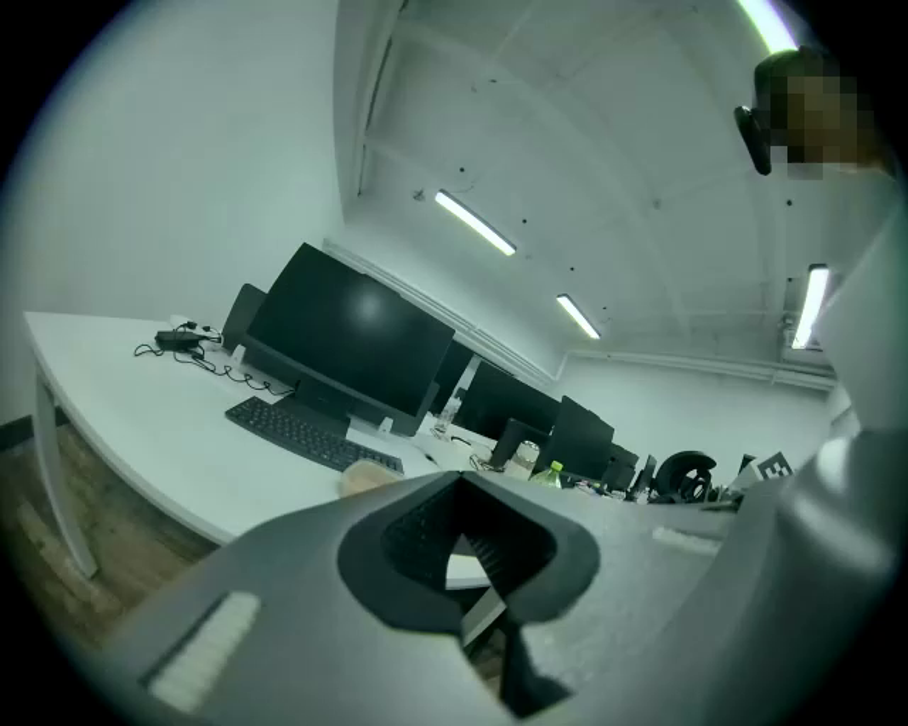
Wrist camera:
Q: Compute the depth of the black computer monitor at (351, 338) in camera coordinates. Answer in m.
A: Relative to the camera, the black computer monitor at (351, 338) sits at a depth of 0.544 meters.
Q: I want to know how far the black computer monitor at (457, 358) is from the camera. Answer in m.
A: The black computer monitor at (457, 358) lies at roughly 1.012 meters from the camera.
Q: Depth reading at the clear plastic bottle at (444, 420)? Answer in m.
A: Looking through the camera, the clear plastic bottle at (444, 420) is about 1.148 meters away.
